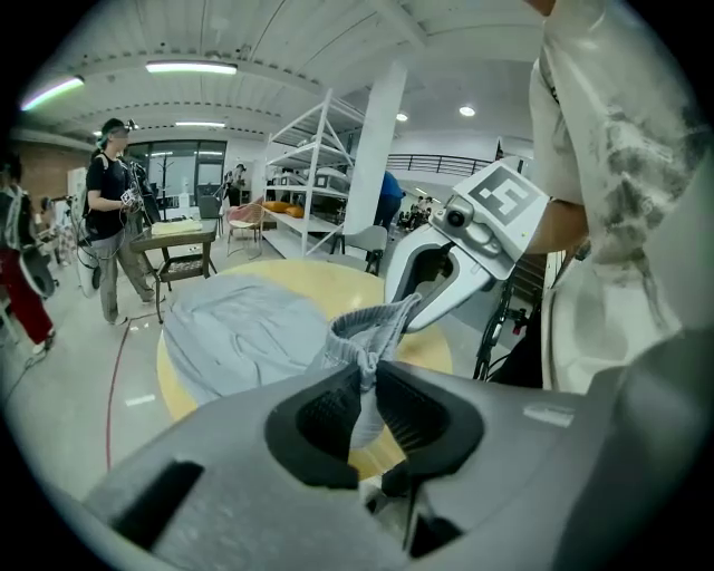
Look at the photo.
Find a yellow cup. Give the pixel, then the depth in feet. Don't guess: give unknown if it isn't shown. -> unknown
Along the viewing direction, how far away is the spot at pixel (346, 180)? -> Approx. 5.6 feet.
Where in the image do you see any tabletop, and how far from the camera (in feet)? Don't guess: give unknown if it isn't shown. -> (430, 347), 1.1 feet
